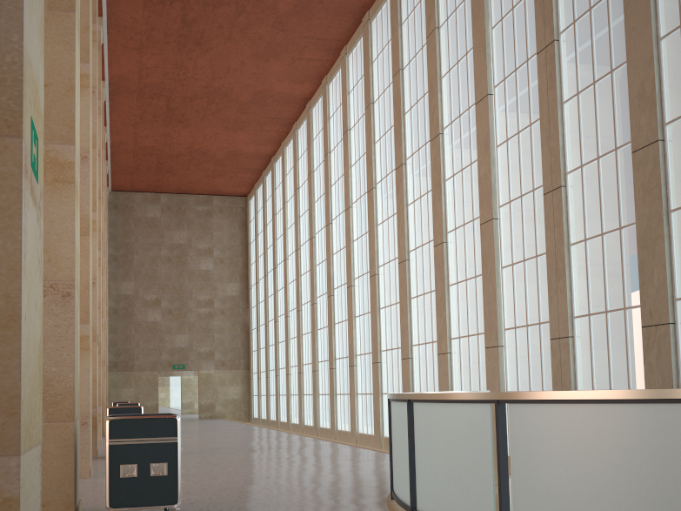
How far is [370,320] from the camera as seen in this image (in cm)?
3174

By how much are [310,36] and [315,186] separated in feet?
28.4

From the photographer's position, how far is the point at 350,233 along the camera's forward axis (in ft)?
112

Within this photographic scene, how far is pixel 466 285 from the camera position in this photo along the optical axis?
2310 centimetres

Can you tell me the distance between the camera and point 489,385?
2121cm

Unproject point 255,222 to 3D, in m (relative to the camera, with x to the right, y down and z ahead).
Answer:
(-6.34, -2.42, 57.54)

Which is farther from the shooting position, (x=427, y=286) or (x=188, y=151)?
(x=188, y=151)

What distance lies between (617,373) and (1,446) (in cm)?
1393

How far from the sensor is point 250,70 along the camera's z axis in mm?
37992

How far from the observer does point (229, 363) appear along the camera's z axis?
5864 centimetres

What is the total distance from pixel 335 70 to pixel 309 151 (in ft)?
18.3

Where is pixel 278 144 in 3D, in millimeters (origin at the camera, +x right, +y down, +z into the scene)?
(-3886, -6871, 49088)

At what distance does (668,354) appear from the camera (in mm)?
14470

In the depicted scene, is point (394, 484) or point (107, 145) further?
point (107, 145)

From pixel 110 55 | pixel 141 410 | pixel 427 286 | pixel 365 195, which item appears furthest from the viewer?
pixel 110 55

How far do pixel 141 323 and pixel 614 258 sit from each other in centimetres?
4616

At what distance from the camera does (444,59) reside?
83.2 ft

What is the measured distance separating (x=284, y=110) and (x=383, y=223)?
50.2ft

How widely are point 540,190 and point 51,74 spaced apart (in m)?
12.1

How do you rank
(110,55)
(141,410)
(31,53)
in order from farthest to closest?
(110,55), (141,410), (31,53)

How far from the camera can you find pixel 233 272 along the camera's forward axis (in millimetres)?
60000

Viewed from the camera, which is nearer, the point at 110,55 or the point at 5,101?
the point at 5,101

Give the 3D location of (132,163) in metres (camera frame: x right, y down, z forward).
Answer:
(-13.87, -6.11, 51.83)
